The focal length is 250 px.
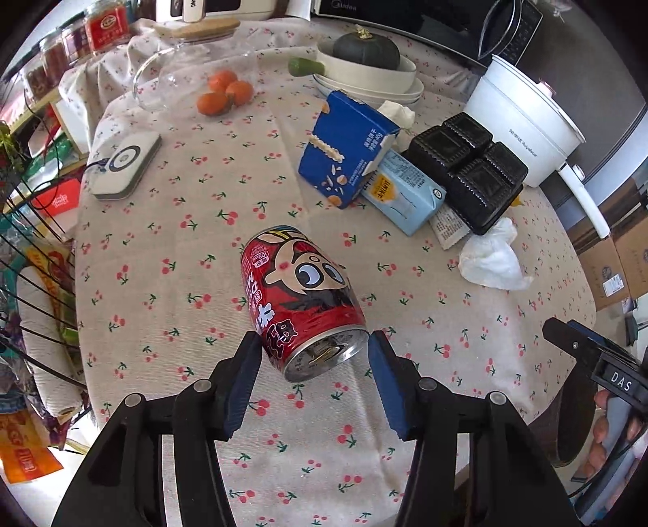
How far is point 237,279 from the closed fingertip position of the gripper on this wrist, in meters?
0.085

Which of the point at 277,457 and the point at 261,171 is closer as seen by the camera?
the point at 277,457

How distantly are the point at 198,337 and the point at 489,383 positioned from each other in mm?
255

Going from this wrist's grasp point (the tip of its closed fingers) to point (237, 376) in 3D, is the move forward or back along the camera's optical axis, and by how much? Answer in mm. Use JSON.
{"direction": "back", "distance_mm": 49}

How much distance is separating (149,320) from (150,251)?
60 mm

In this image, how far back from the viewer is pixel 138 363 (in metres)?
0.143

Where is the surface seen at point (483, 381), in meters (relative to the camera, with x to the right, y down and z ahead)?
(0.155, 0.101, 0.177)

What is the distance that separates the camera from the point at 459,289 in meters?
0.211

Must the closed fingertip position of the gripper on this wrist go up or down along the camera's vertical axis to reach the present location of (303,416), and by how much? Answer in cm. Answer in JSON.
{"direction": "down", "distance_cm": 6.4}

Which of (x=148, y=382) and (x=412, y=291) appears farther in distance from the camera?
(x=412, y=291)

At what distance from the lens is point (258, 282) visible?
0.128 m

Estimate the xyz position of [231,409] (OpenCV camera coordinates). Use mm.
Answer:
(-28, 44, 69)

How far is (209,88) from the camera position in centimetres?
26.9

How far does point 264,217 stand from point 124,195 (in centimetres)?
15.5

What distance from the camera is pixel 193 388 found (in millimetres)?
70

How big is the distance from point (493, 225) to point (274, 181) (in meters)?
0.210

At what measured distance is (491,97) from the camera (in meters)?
0.263

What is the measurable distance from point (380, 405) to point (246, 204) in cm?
19.8

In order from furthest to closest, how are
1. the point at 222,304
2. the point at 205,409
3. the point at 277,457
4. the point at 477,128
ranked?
the point at 477,128 → the point at 222,304 → the point at 277,457 → the point at 205,409

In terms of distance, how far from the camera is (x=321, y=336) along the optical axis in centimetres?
10.2

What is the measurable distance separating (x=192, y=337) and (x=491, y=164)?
11.90 inches

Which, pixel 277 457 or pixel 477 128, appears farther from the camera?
pixel 477 128

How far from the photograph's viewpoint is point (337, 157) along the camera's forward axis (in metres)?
0.189

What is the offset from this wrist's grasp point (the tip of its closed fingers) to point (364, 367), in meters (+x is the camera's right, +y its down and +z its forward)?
(0.035, 0.034, 0.041)

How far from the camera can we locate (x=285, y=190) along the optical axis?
221mm

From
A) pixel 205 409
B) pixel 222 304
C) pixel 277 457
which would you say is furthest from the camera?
pixel 222 304

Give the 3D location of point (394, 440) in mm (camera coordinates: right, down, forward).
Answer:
(58, 126, 150)
